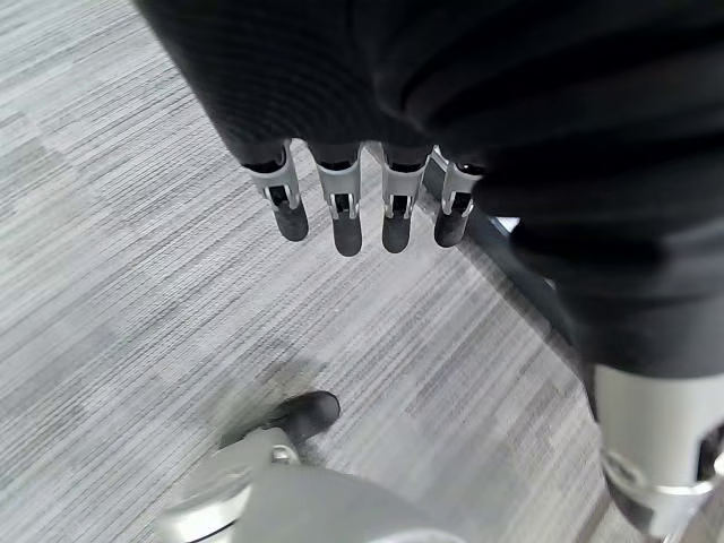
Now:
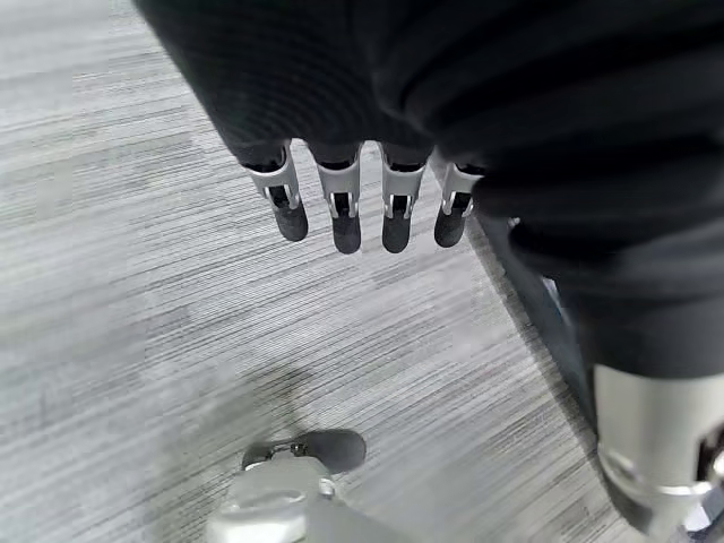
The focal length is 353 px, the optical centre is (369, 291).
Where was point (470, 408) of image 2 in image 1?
[428, 333]
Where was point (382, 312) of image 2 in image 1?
[318, 269]
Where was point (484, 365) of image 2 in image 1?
[432, 289]
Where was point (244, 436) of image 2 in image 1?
[221, 425]
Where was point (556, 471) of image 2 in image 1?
[520, 362]
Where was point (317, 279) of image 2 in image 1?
[240, 256]
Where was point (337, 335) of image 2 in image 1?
[279, 305]
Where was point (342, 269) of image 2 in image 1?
[263, 238]
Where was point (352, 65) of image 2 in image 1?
on the gripper
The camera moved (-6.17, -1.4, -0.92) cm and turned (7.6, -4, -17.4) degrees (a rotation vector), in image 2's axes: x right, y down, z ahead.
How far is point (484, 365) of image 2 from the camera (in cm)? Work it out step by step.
Same point in image 1: (432, 289)
Lens distortion: small
With the camera's turn undone = (432, 289) rotated by (-7.6, 4, 17.4) degrees = (449, 359)
Disparity in x = 449 - 484 = -35 px
Pixels from centre = 449 - 369 = 80 px
Depth = (focal length · move right - pixels from centre · move ahead) / disparity = (353 · (-6.17) - 80 · (-0.92)) / (-35) = (-2178.01 - (-73.6)) / (-35) = -2104.41 / (-35) = 60.1 cm
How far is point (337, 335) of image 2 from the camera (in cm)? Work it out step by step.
Same point in image 1: (279, 305)
Lens distortion: small
With the camera's turn undone = (279, 305) rotated by (-7.6, 4, 17.4) degrees = (297, 327)
Disparity in x = 297 - 337 = -40 px
Pixels from centre = 297 - 369 = -72 px
Depth = (focal length · move right - pixels from centre · move ahead) / disparity = (353 · (-6.17) - (-72) · (-0.92)) / (-40) = (-2178.01 - 66.24) / (-40) = -2244.25 / (-40) = 56.1 cm
